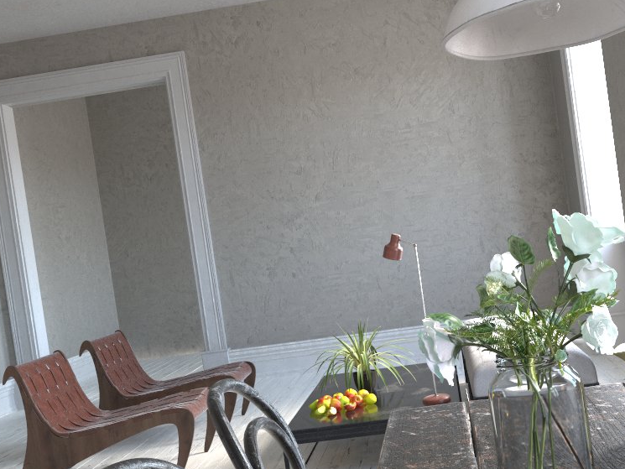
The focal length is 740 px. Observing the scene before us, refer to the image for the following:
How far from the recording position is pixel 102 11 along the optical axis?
255 inches

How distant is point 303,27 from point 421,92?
1.19 m

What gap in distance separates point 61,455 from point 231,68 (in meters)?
3.78

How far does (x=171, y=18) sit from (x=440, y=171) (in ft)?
8.99

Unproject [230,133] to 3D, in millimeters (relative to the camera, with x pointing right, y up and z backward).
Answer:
(-722, 890, -6704)

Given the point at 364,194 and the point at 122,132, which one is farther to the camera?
the point at 122,132

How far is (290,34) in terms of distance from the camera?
661 centimetres

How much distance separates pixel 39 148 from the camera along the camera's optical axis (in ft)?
26.8

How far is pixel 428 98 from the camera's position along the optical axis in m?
6.42

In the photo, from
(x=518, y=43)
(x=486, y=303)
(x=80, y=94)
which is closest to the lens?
(x=486, y=303)

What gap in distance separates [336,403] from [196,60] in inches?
159

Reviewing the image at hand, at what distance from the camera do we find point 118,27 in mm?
6854

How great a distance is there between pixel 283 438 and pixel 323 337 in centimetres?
515

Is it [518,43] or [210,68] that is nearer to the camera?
[518,43]

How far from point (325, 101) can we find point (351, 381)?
2.98 metres

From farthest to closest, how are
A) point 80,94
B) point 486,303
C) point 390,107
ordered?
point 80,94 → point 390,107 → point 486,303

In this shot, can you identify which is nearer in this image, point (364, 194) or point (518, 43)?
point (518, 43)

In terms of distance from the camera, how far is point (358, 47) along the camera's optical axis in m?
6.51

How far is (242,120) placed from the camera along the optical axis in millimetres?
6685

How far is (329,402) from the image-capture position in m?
3.72

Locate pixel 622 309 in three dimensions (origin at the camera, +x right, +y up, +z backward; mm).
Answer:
(2309, -555, -5344)

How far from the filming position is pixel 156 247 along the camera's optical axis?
9292mm

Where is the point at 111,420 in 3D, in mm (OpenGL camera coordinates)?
(-1119, -1041, -4249)
